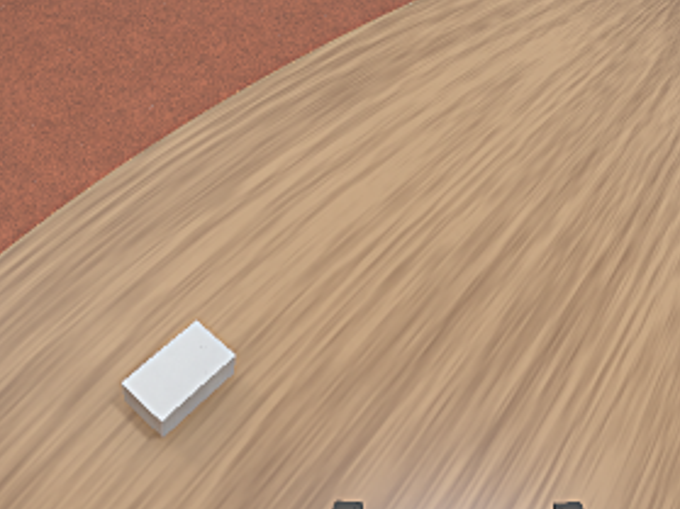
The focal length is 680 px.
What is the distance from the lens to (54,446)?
0.312m

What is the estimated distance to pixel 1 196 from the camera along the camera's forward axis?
131.7 cm

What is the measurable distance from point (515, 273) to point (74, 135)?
4.197ft

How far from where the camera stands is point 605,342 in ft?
1.395

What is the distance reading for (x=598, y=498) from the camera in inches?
13.71

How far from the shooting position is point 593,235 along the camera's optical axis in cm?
49.2

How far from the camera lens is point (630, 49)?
0.725 metres

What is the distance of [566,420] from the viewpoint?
37.9cm

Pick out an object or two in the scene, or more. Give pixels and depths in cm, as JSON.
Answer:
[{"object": "block", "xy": [179, 378], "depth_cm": 33.0}]

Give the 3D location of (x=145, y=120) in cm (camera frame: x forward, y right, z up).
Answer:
(153.1, -45.6, 31.6)

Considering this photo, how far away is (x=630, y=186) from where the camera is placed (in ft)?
1.790

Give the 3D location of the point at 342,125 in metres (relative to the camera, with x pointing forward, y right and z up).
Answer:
(0.508, 0.000, 0.097)
